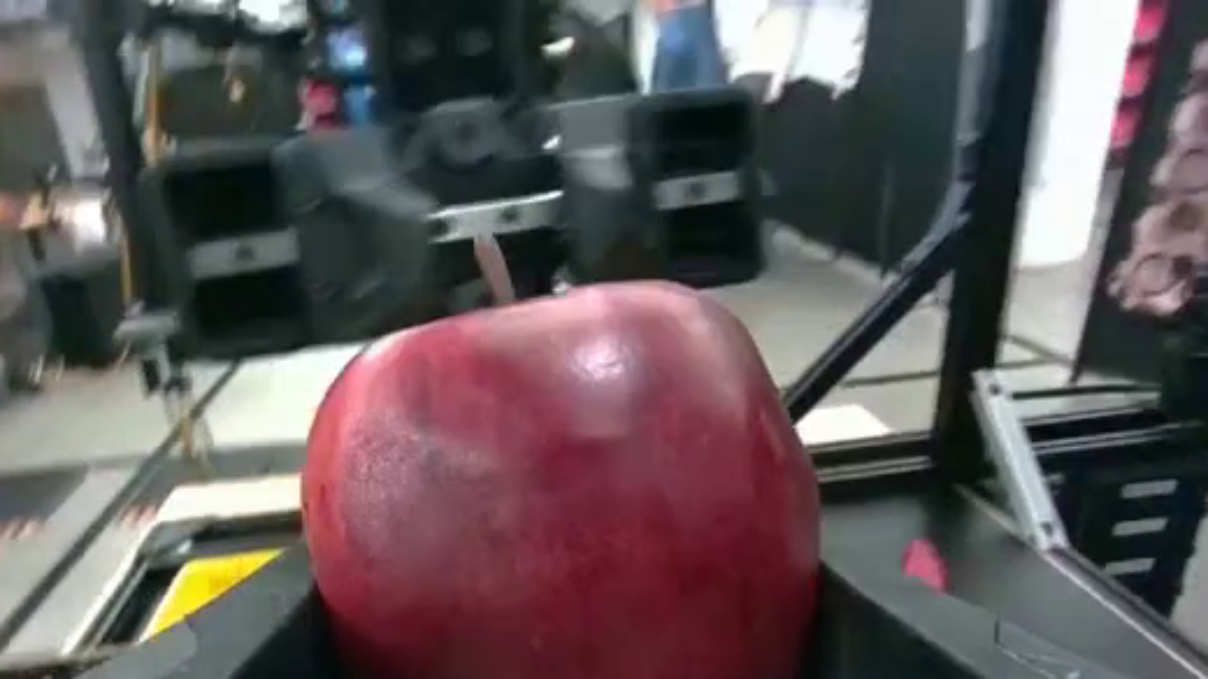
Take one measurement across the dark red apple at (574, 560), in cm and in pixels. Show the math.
Real size ~ 5.7 cm
Endpoints: (314, 560), (816, 560)
Apparent size = 816 - 314 = 502 px
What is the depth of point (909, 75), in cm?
349.4
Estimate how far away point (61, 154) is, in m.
4.076
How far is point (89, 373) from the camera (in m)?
3.994
